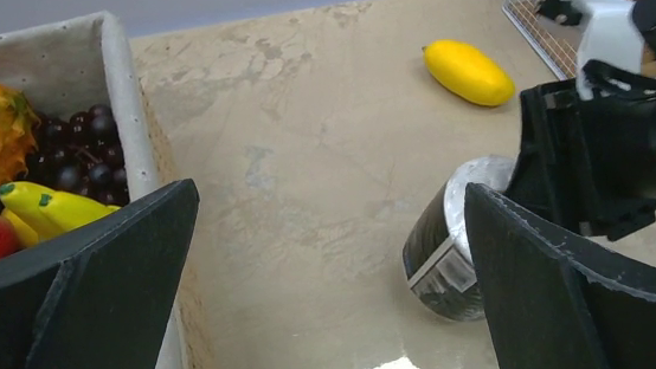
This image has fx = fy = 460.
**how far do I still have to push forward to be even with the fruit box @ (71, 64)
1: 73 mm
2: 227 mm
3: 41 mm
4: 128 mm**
2

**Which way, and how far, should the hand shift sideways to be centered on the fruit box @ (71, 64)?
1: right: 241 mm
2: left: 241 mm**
2

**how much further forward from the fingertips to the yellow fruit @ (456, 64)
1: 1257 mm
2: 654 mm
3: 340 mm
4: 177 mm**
3

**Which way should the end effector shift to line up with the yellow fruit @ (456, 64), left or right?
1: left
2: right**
2

